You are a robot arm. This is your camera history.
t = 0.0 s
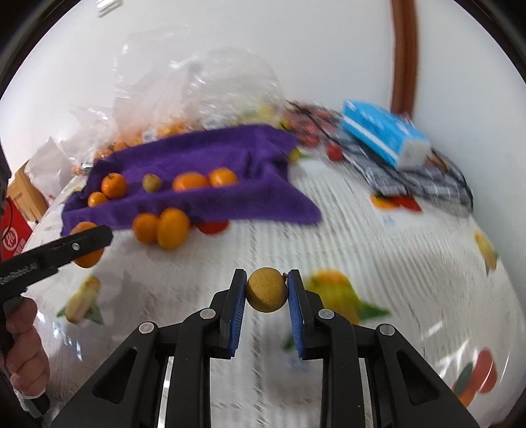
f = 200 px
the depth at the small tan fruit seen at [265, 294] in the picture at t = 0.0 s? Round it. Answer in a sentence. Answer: From the lens, the small tan fruit seen at [265, 294] in the picture at t = 0.0 s is about 0.10 m away.
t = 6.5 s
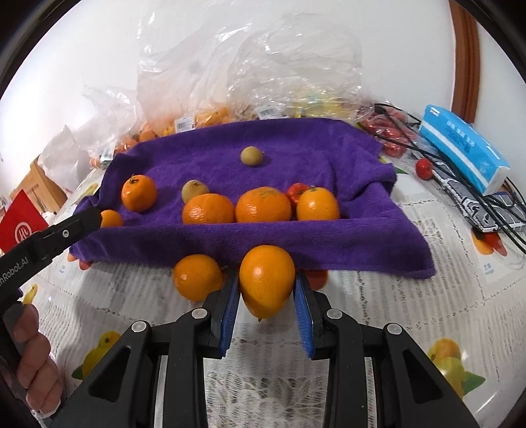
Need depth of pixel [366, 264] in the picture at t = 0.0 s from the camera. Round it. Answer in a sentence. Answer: By my estimate, pixel [366, 264] in the picture at t = 0.0 s is 0.16 m from the camera.
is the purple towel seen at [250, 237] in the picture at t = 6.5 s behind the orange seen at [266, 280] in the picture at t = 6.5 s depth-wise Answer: yes
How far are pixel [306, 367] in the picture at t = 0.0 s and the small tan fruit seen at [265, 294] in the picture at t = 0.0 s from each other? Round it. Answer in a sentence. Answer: The distance of pixel [306, 367] in the picture at t = 0.0 s from the small tan fruit seen at [265, 294] in the picture at t = 0.0 s is about 0.06 m.
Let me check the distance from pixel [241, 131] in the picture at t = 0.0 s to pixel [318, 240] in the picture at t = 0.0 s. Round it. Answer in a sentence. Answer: The estimated distance from pixel [318, 240] in the picture at t = 0.0 s to pixel [241, 131] in the picture at t = 0.0 s is 0.25 m.
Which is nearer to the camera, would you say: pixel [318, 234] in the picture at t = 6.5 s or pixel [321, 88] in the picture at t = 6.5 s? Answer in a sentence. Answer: The nearer to the camera, of pixel [318, 234] in the picture at t = 6.5 s and pixel [321, 88] in the picture at t = 6.5 s, is pixel [318, 234] in the picture at t = 6.5 s.
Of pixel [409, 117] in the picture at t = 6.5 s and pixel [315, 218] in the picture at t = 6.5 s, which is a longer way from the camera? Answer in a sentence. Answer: When pixel [409, 117] in the picture at t = 6.5 s and pixel [315, 218] in the picture at t = 6.5 s are compared by camera distance, the farther is pixel [409, 117] in the picture at t = 6.5 s.
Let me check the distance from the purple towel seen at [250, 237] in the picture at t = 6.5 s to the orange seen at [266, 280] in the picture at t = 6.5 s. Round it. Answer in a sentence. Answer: The purple towel seen at [250, 237] in the picture at t = 6.5 s and the orange seen at [266, 280] in the picture at t = 6.5 s sit about 0.03 m from each other.
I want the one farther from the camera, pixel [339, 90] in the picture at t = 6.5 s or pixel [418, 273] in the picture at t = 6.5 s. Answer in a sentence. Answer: Of pixel [339, 90] in the picture at t = 6.5 s and pixel [418, 273] in the picture at t = 6.5 s, the more distant from the viewpoint is pixel [339, 90] in the picture at t = 6.5 s.
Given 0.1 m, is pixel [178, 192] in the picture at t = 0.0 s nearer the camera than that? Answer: no
